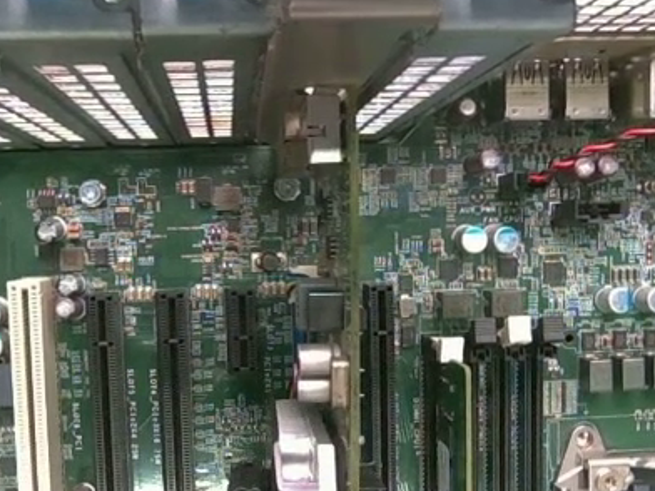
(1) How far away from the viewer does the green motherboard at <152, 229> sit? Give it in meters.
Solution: Maybe 0.194 meters.
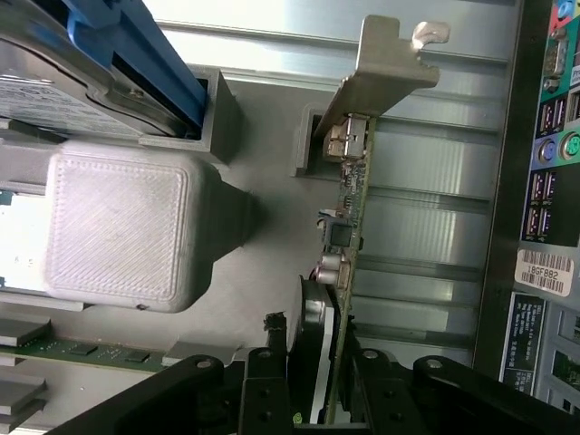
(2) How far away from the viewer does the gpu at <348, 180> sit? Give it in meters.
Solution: Maybe 0.133 meters.
